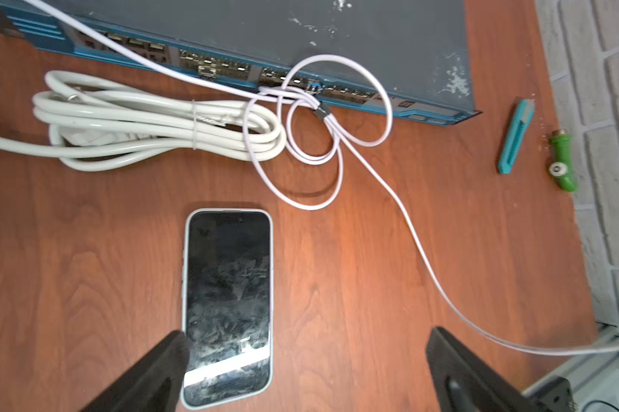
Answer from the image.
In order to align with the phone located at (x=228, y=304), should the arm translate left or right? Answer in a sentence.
To grasp the phone located at (x=228, y=304), the jaws have to slide left.
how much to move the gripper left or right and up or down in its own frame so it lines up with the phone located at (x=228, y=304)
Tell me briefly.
Shift 7.0 cm to the left and 8.8 cm down.
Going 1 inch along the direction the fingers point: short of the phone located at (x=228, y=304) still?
Yes.
